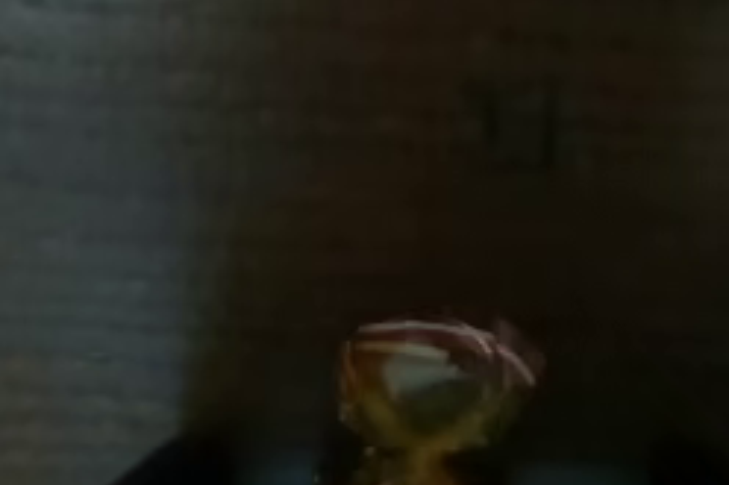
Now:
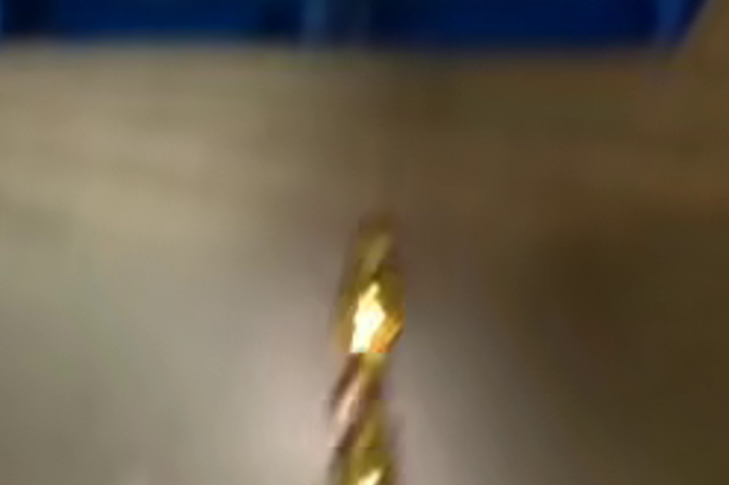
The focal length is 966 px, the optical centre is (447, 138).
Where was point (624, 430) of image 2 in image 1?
out of view
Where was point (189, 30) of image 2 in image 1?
out of view
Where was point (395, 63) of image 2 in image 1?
out of view
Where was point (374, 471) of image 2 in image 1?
out of view
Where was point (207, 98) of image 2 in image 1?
out of view
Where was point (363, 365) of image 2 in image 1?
out of view
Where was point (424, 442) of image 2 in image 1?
out of view
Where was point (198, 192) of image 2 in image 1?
out of view
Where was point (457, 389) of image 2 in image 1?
out of view
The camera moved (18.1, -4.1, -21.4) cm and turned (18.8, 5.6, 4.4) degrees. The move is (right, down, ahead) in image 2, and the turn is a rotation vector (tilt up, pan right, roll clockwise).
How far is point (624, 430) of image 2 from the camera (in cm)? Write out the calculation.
In image 1: out of view, so can't triangulate
Depth ≈ 31.8 cm
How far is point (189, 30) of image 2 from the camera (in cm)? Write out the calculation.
In image 1: out of view, so can't triangulate
Depth ≈ 27.6 cm
